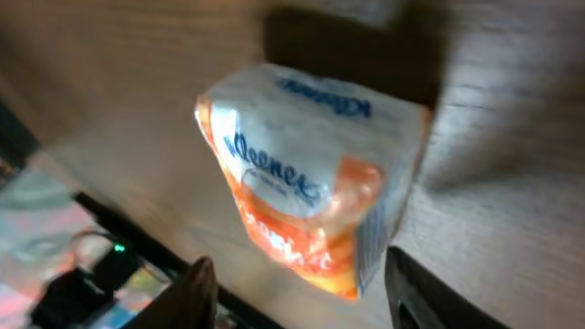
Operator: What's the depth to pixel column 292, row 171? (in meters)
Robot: 0.071 m
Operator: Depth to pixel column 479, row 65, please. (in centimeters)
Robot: 6.3 cm
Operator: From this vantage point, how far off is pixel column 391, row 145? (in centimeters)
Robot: 6.8 cm
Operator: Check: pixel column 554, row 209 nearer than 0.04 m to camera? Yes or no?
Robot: no
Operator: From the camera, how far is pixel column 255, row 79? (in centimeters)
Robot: 8.3 cm
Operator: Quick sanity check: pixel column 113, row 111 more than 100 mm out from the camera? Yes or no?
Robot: yes
